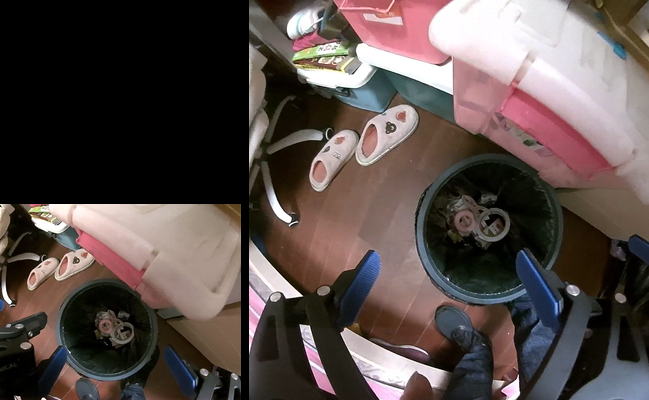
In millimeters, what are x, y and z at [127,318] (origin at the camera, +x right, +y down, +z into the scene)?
(30, 71, 546)

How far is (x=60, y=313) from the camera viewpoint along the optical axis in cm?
31.1

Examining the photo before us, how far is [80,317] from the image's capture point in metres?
0.41

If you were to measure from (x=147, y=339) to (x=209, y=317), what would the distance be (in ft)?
0.81

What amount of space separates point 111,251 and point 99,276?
52.9 centimetres

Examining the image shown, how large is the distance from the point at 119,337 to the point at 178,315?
26.5 cm

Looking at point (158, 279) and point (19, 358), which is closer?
point (19, 358)

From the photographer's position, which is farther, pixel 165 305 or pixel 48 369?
pixel 165 305

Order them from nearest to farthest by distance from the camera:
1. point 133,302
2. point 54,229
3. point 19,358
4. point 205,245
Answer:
1. point 19,358
2. point 205,245
3. point 133,302
4. point 54,229

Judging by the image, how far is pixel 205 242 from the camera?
3.73 inches

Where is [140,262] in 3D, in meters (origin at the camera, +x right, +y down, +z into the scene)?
(0.017, -0.033, 0.101)

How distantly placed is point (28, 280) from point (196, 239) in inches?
33.68

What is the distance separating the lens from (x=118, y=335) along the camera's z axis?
530mm

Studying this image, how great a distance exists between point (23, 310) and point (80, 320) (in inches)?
20.82

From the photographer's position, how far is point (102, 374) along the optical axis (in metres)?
0.29

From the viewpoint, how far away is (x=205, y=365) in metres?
0.54

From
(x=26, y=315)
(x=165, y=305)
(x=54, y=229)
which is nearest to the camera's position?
(x=165, y=305)

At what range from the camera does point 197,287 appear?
0.09 m

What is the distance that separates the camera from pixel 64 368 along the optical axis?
560 millimetres

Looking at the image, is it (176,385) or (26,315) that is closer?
(176,385)

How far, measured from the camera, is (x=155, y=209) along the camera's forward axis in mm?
103

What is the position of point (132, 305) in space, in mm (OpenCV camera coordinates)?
(39, 10, 390)

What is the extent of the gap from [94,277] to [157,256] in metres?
0.59
